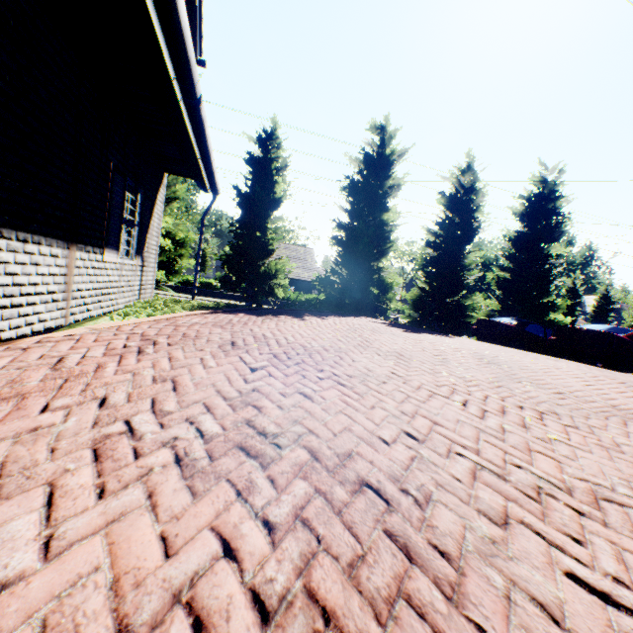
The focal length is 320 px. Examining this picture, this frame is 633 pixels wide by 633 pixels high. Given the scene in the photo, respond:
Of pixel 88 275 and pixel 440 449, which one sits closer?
pixel 440 449

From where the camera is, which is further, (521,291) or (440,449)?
(521,291)

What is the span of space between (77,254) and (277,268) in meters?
11.0

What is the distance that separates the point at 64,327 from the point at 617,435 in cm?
727

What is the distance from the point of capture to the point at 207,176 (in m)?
7.43

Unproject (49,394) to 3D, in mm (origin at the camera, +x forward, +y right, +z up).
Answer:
(2432, -2048, -597)

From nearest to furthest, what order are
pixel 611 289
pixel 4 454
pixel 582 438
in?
pixel 4 454, pixel 582 438, pixel 611 289

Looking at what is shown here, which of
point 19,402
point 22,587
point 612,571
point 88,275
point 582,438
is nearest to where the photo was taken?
point 22,587

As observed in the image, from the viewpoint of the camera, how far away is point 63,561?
1168 millimetres

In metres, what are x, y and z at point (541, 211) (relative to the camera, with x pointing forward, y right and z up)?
(19.34, 13.75, 6.44)

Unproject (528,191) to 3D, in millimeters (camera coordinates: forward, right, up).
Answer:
(19000, 12736, 7511)

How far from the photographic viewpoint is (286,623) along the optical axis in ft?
3.52

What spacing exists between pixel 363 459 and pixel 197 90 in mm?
4627

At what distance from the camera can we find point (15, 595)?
1.03 m

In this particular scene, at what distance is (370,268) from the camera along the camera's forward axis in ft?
53.3

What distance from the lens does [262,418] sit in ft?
8.39

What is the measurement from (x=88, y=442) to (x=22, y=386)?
114 centimetres

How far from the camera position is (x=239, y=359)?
4.16m

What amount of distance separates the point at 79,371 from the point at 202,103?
378cm

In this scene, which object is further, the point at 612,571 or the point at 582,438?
the point at 582,438

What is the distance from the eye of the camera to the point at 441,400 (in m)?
3.72

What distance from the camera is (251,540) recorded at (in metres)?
1.38

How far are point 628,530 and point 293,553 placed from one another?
199cm
